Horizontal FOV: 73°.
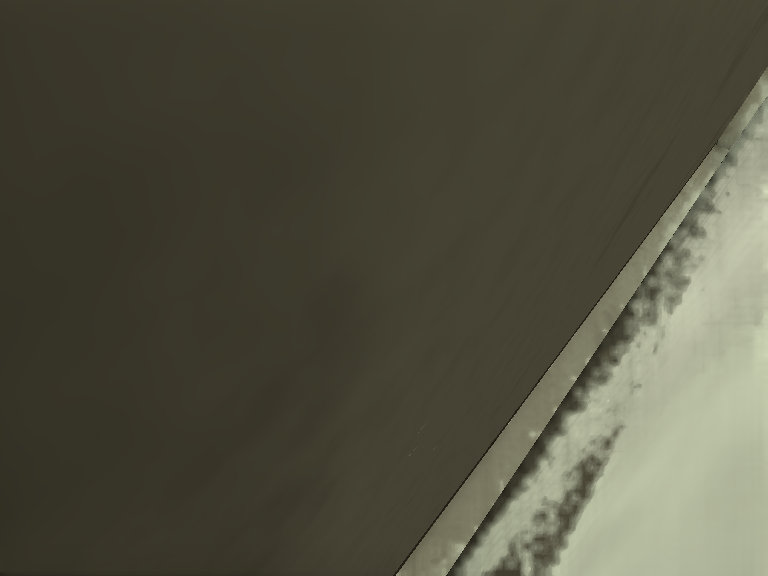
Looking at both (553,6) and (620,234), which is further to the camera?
(620,234)

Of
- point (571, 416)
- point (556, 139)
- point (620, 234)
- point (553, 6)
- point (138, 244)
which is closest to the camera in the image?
point (138, 244)

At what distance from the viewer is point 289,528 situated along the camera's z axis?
0.877ft

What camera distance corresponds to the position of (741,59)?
103.7cm

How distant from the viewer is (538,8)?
0.164 meters

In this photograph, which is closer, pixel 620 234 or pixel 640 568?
pixel 640 568

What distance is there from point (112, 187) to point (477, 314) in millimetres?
291

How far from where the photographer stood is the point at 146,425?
0.393ft

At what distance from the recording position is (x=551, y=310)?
0.751 metres

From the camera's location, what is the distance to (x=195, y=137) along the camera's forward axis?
86 millimetres

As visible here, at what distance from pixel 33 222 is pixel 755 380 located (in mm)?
138

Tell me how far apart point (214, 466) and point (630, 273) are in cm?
259.4

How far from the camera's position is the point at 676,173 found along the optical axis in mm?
1488

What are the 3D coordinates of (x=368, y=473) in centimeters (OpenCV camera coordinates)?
(-1.0, 12.5, 35.0)

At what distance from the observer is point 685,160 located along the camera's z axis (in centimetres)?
149.0

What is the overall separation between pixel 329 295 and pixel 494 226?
0.432ft

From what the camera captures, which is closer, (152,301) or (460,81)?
(152,301)

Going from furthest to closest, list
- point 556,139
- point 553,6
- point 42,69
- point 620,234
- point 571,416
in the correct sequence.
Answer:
1. point 620,234
2. point 571,416
3. point 556,139
4. point 553,6
5. point 42,69

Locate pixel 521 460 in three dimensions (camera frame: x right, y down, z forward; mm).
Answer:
(432, 541, 1630)

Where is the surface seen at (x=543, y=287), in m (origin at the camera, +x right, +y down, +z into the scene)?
(0.166, -0.001, 0.542)

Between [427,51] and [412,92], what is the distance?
0.010 m

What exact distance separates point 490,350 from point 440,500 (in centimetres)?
73.8

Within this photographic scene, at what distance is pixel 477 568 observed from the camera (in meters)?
0.506
